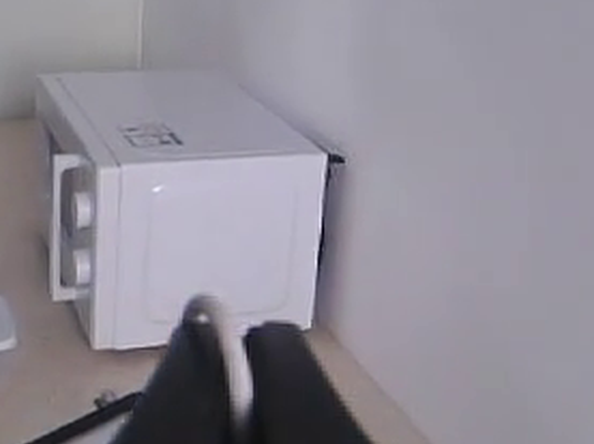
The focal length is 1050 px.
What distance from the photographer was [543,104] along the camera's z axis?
933 mm

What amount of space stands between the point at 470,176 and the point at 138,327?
0.47 metres

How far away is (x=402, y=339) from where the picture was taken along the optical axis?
1.23 meters

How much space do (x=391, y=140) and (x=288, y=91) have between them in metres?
0.29

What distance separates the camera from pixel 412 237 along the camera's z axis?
1.17 metres

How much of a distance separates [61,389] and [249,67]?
584mm

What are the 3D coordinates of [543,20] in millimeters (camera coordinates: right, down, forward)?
(213, -175, 917)

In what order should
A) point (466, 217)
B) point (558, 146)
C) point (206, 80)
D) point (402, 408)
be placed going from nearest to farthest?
1. point (558, 146)
2. point (466, 217)
3. point (402, 408)
4. point (206, 80)

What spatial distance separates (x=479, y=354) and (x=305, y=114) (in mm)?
453

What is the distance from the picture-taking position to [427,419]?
119.4cm

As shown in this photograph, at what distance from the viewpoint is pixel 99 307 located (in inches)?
49.91

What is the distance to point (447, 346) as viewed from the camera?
1.14 metres

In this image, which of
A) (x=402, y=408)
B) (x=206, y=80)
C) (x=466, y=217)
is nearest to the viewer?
(x=466, y=217)

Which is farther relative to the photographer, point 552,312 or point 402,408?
point 402,408

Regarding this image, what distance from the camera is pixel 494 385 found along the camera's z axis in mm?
1062

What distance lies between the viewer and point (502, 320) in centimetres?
103.7

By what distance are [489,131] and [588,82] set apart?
15.3cm

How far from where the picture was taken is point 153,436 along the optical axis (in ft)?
0.30

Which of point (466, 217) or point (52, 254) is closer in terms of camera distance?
point (466, 217)

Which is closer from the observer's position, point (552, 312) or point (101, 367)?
point (552, 312)

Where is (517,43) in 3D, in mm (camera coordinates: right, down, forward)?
(198, -160, 954)

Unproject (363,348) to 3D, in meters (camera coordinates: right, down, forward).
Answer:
(0.080, 0.152, 1.320)

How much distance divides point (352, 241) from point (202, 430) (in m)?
1.22
